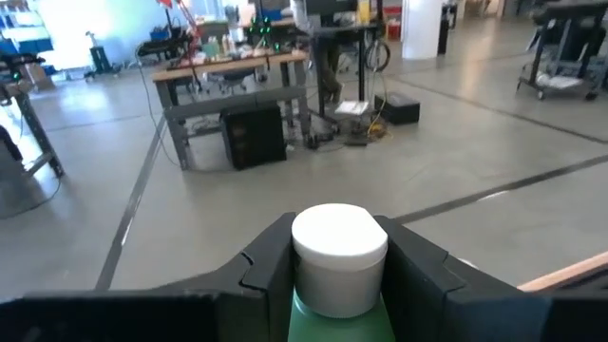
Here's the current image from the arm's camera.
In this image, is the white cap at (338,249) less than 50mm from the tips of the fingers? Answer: yep
